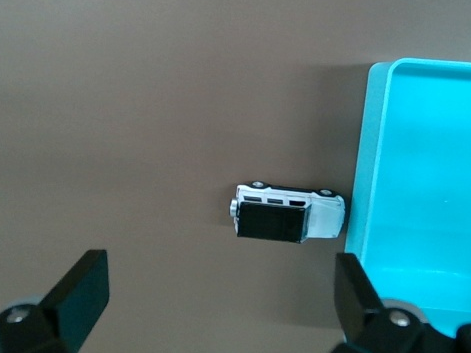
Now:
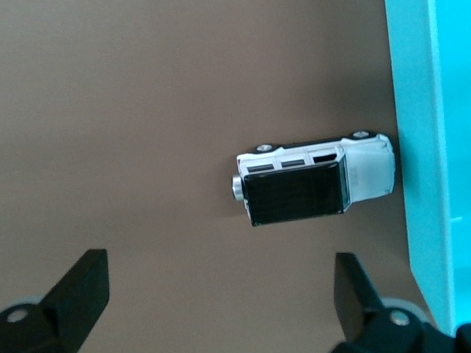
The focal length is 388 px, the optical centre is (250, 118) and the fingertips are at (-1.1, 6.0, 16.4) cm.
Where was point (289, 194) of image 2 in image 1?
[267, 221]
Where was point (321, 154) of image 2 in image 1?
[295, 199]
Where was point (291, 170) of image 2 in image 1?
[273, 206]
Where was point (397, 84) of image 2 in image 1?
[358, 164]
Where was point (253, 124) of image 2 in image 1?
[254, 166]
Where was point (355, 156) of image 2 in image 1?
[317, 207]
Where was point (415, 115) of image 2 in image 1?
[365, 188]
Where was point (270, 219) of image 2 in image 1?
[250, 235]
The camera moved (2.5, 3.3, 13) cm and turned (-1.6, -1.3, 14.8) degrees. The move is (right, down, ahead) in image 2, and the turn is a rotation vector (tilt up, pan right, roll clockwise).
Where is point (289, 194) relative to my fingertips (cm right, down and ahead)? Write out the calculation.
Same point in image 1: (267, 221)
Lens distortion: small
With the camera's turn undone = (267, 221) rotated by (1.6, 1.3, -14.8) degrees = (300, 201)
Shift in x = 300 - 289 = 11 px
Pixels from centre = 300 - 250 = 50 px
Depth = (focal length × move right - pixels from centre × move ahead) / shift = (388 × 2.5 - 50 × 13) / 11 = (970 - 650) / 11 = 320 / 11 = 29.1 cm
Right of the camera = (x - centre x) × depth / focal length = (289 - 250) × 29.1 / 388 = 2.9 cm
Down from the camera = (y - centre y) × depth / focal length = (194 - 118) × 29.1 / 388 = 5.7 cm
Offset = (right, down, depth) - fingertips = (2.9, 5.7, 29.1) - (-1.1, 6.0, 16.4) = (4.0, -0.3, 12.7) cm
Is that point where the fingertips would close? no
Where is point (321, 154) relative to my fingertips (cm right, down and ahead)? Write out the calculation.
Same point in image 1: (295, 199)
Lens distortion: small
With the camera's turn undone = (295, 199) rotated by (1.6, 1.3, -14.8) degrees = (321, 173)
Shift in y = 173 - 154 = 19 px
Pixels from centre = 173 - 118 = 55 px
Depth = (focal length × move down - pixels from centre × move ahead) / shift = (388 × 3.3 - 55 × 13) / 19 = (1280.4 - 715) / 19 = 565.4 / 19 = 29.8 cm
Right of the camera = (x - centre x) × depth / focal length = (321 - 250) × 29.8 / 388 = 5.5 cm
Down from the camera = (y - centre y) × depth / focal length = (154 - 118) × 29.8 / 388 = 2.8 cm
Offset = (right, down, depth) - fingertips = (5.5, 2.8, 29.8) - (-1.1, 6.0, 16.4) = (6.6, -3.2, 13.4) cm
Is that point where the fingertips would close? no
